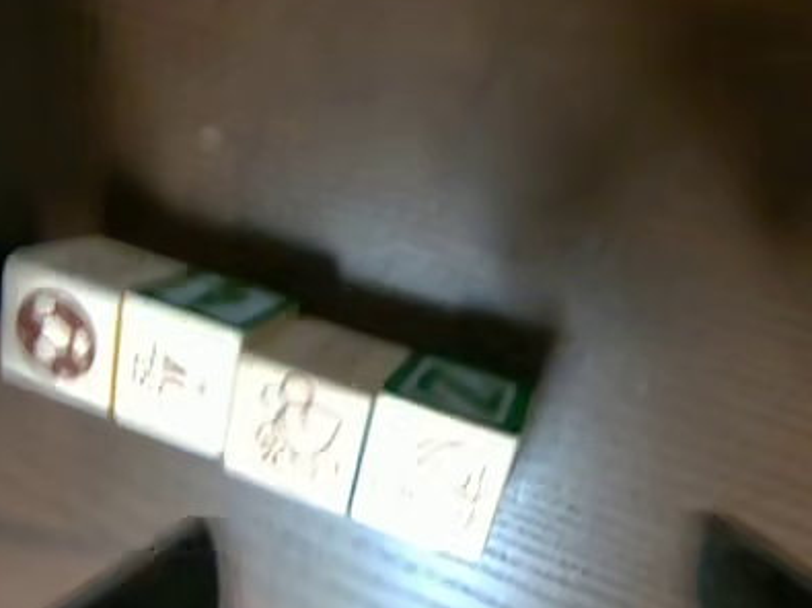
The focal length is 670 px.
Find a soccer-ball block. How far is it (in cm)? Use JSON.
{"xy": [68, 276], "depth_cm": 14.4}
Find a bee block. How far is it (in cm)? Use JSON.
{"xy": [196, 315], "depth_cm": 13.9}
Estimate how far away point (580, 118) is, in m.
0.138
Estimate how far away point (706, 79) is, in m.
0.130
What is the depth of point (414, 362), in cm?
15.2
